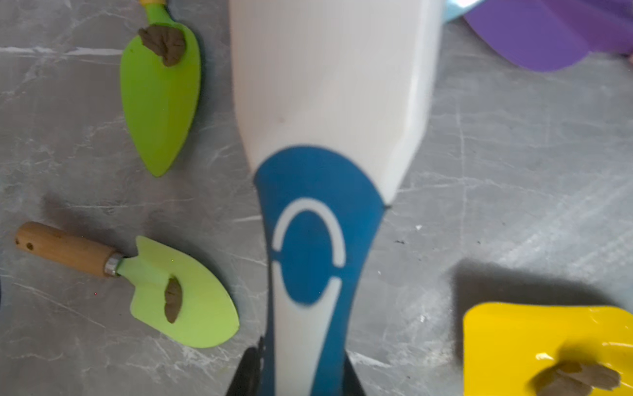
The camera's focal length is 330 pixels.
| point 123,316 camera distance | 11 in |
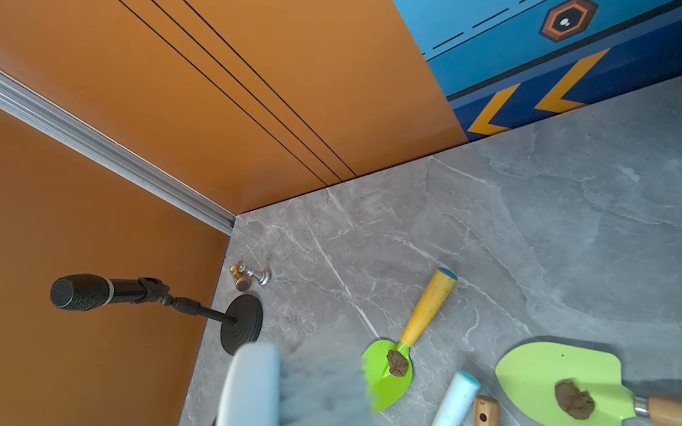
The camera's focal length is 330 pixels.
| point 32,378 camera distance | 19 in |
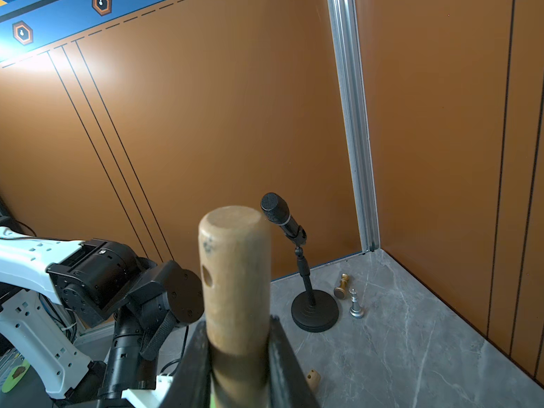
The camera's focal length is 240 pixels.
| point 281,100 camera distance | 25 in |
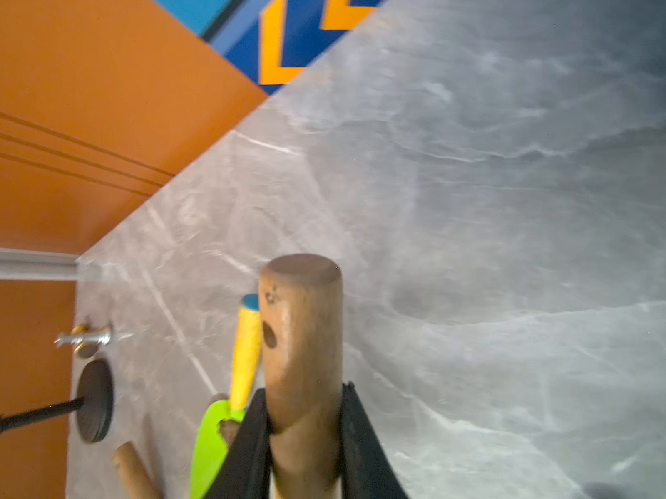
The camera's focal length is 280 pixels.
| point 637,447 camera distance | 6 in |
